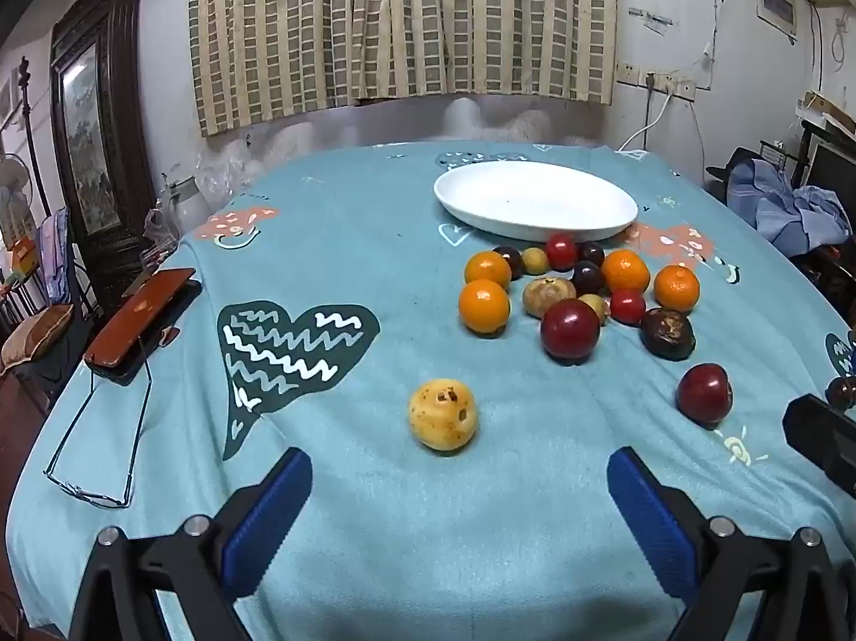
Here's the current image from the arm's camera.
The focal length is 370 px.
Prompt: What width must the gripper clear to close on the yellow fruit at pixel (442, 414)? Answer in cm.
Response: 3.8

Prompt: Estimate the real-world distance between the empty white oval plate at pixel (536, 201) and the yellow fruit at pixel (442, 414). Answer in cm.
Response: 37.9

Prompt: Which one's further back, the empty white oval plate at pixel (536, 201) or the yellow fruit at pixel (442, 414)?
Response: empty white oval plate

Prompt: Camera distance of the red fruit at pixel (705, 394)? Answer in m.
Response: 0.186

